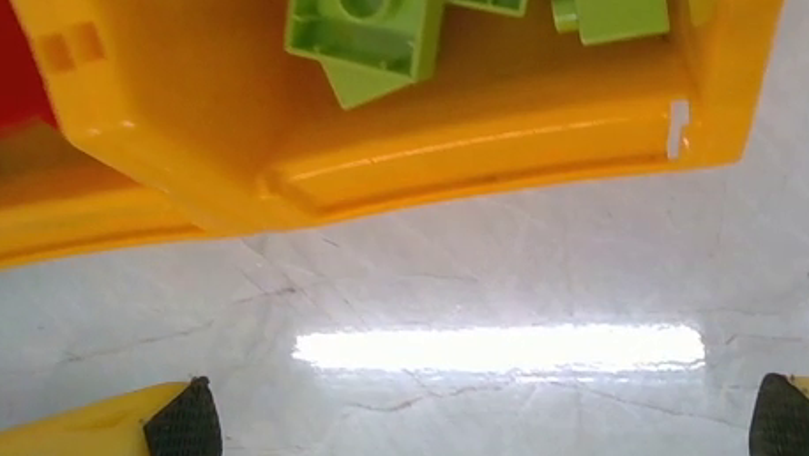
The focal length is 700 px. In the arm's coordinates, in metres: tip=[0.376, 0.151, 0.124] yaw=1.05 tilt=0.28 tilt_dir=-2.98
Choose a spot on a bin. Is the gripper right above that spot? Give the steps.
Bin: pixel (446, 170)
Spot straight below the gripper: (549, 182)
Error right in the picture ≈ -0.021 m
Error up in the picture ≈ 0.013 m
Picture right, in the arm's axes = (cos(yaw), sin(yaw)) = (cos(1.05), sin(1.05)) = (0.498, 0.867)
Picture up, in the arm's axes = (-sin(yaw), cos(yaw)) = (-0.867, 0.498)
Move = error right × picture right + error up × picture up = -0.021 × (0.498, 0.867) + 0.013 × (-0.867, 0.498) = (-0.022, -0.012) m
New position = tip + move = (0.376, 0.151) + (-0.022, -0.012) = (0.354, 0.139) m
Length of the move = √((-0.022)² + (-0.012)²) = 0.025 m
Lined up (within 0.02 m)? 0.025 ≥ 0.02, so no
